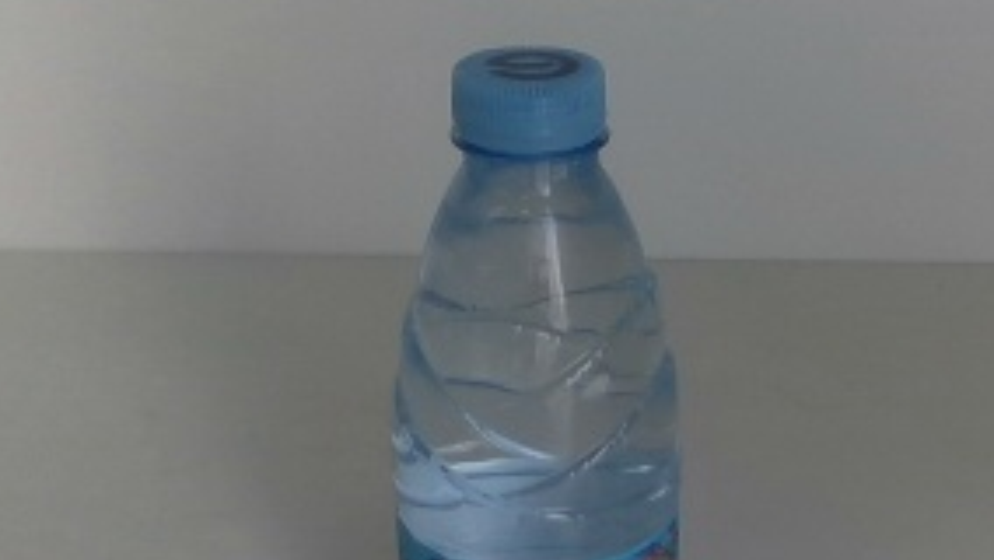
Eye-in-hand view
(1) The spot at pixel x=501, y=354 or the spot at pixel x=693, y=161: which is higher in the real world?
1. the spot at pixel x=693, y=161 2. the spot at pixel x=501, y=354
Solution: 2
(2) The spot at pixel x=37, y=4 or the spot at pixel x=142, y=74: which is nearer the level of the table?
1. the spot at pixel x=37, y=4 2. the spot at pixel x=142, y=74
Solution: 2
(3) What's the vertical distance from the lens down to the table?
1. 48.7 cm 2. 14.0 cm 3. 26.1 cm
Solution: 3
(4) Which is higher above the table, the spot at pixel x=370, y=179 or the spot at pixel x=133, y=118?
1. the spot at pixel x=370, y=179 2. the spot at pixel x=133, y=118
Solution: 2
